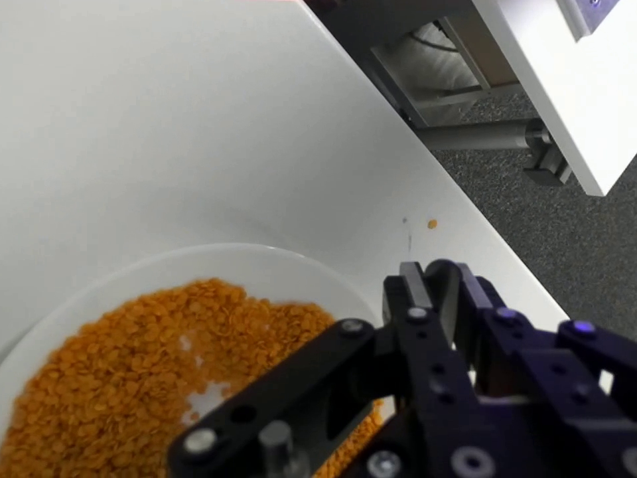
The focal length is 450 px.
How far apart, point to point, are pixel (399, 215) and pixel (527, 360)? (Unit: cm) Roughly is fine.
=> 15 centimeters
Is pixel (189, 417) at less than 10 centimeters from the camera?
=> No
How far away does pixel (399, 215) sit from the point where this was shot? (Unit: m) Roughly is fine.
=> 0.25 meters
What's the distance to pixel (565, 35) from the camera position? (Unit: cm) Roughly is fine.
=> 47 centimeters
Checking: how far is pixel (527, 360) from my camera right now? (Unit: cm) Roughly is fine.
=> 10 centimeters
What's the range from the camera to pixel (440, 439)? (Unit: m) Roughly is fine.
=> 0.07 meters
